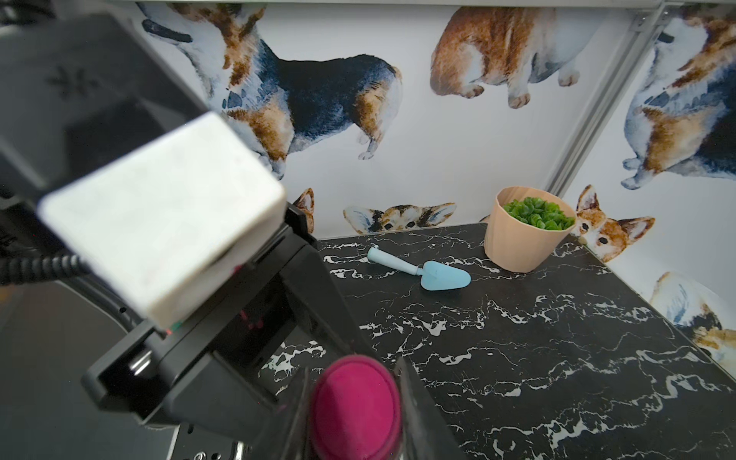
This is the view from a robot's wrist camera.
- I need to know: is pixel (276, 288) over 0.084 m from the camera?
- Yes
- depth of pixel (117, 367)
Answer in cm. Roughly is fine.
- It's about 9 cm away.
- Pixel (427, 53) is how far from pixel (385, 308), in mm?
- My estimate is 411 mm.
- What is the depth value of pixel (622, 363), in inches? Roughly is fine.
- 15 in or so.
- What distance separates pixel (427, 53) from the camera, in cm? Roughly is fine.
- The camera is 43 cm from pixel (427, 53).
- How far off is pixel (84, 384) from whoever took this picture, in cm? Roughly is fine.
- That's 8 cm.
